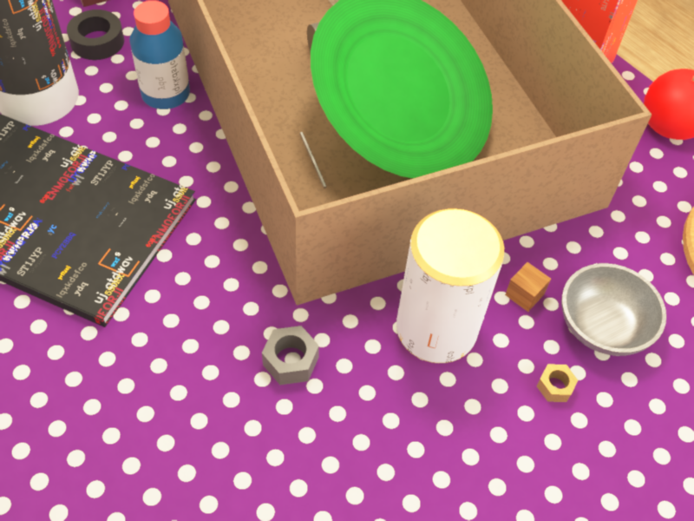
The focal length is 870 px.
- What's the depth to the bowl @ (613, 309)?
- 28.4 in
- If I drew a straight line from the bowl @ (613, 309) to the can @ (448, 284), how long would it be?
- 7.9 in
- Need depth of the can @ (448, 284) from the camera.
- 23.3 in
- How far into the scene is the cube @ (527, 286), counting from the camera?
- 27.8 in
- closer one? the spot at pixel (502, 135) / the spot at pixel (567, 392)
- The spot at pixel (567, 392)
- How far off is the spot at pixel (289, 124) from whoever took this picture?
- 32.4 in
